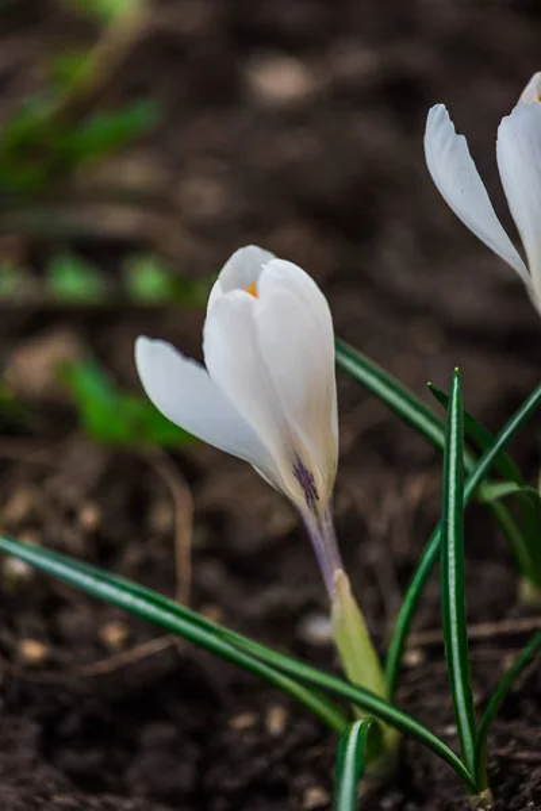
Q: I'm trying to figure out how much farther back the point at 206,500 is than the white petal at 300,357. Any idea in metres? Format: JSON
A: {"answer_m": 0.134}
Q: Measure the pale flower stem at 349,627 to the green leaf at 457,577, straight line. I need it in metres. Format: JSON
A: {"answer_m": 0.026}
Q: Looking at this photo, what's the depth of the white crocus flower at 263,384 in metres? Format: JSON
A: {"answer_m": 0.228}
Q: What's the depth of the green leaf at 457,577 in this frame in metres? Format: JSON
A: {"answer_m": 0.233}
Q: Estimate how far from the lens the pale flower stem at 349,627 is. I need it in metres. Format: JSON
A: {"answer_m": 0.252}
